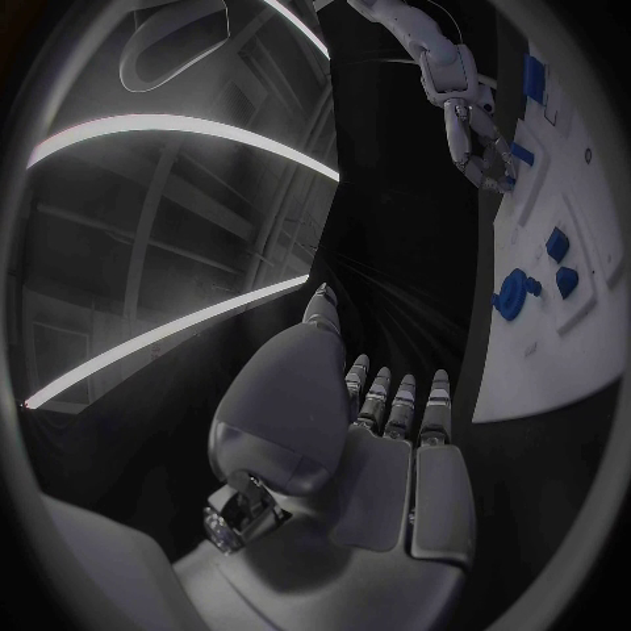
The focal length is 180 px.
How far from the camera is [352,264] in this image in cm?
134.8

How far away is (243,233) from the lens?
6.686ft

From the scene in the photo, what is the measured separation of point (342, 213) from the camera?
1.40 metres

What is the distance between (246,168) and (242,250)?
84.9 centimetres

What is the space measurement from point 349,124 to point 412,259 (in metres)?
0.93

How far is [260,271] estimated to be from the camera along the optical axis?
232.3cm

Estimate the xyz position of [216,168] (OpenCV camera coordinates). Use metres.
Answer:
(-1.101, -1.281, 1.505)

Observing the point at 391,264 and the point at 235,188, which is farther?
the point at 235,188

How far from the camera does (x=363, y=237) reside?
1284 millimetres

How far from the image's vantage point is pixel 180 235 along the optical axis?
148.8cm

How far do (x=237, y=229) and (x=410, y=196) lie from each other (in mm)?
1870

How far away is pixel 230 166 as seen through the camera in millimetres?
1614

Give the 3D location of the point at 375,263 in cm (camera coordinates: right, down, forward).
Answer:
(42.0, -30.4, 123.2)

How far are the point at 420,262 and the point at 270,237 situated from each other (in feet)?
6.08

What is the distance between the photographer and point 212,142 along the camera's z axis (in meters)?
1.33

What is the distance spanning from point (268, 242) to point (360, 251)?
1412 mm

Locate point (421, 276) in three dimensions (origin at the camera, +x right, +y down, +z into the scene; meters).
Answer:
(0.671, -0.203, 1.027)

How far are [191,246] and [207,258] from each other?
233 millimetres

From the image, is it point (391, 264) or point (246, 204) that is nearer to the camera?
point (391, 264)

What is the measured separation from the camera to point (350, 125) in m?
1.02
